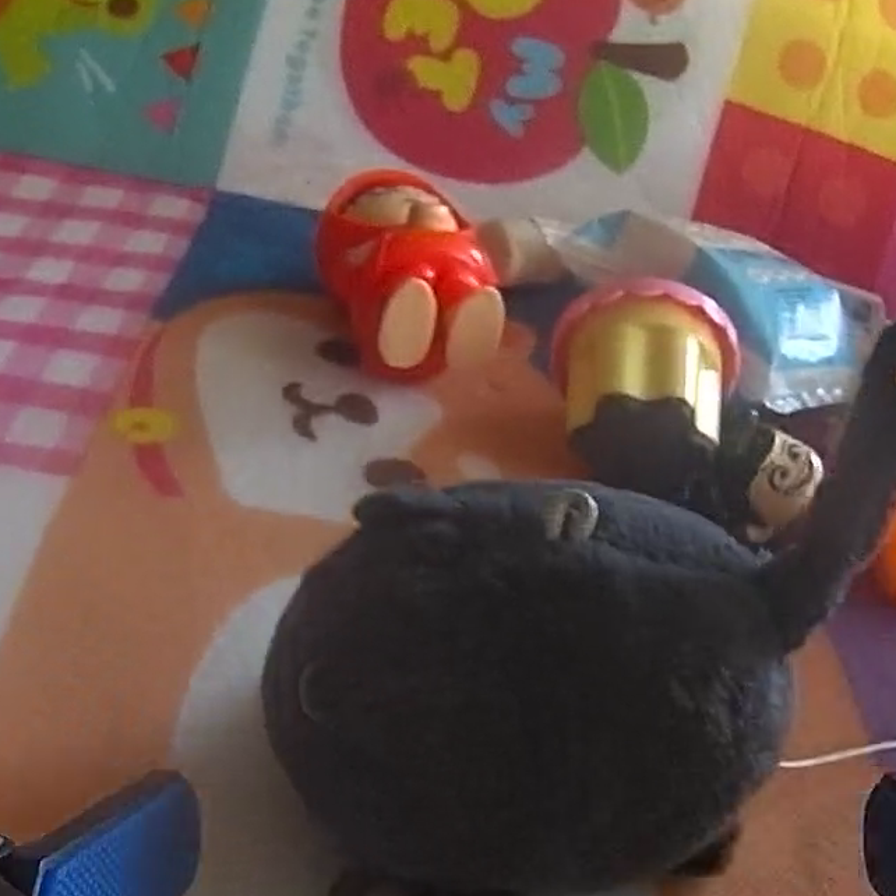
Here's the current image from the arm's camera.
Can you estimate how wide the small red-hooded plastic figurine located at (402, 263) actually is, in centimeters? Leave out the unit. 4.4
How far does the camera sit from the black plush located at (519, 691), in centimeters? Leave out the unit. 15.2
